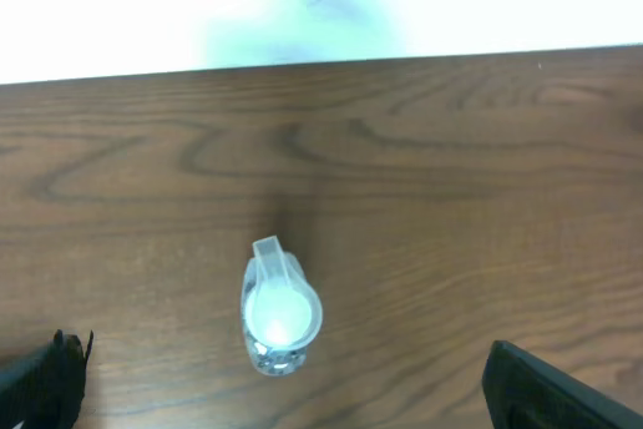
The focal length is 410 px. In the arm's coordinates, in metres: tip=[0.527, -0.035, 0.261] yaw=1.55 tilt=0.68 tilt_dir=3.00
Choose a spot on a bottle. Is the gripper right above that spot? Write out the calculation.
Bottle: at (282, 307)
Going straight down, the gripper lands at: (258, 342)
Gap right in the picture ~ 0.013 m
Gap up in the picture ~ 0.020 m
Picture right, in the arm's axes = (cos(yaw), sin(yaw)) = (cos(1.55), sin(1.55)) = (0.021, 1.000)
Picture up, in the arm's axes = (-sin(yaw), cos(yaw)) = (-1.000, 0.021)
Move = gap right * picture right + gap up * picture up = 0.013 * (0.021, 1.000) + 0.020 * (-1.000, 0.021) = (-0.020, 0.013) m
New position = tip + move = (0.527, -0.035) + (-0.020, 0.013) = (0.507, -0.022) m
Distance to move = sqrt((-0.020)**2 + 0.013**2) = 0.024 m
Lined up (within 0.02 m)? 0.024 >= 0.02, so no
